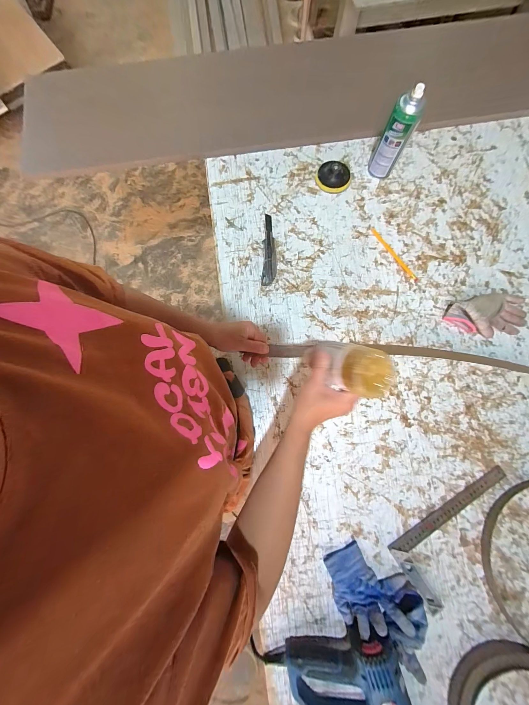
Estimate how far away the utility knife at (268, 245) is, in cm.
59.8
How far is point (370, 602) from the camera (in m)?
0.430
